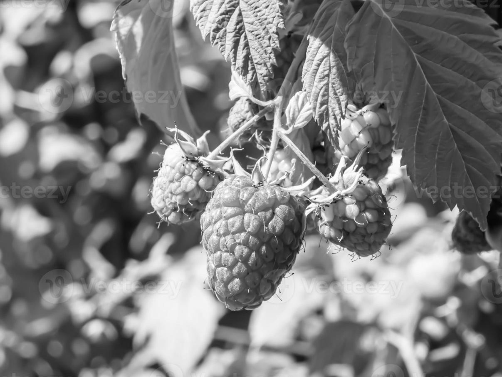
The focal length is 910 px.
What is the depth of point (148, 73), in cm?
21.2
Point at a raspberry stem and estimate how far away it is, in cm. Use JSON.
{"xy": [239, 132], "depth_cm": 17.9}
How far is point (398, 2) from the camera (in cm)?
17.8
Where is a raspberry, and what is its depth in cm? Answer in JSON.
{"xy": [249, 239], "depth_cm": 17.8}
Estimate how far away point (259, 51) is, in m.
0.170
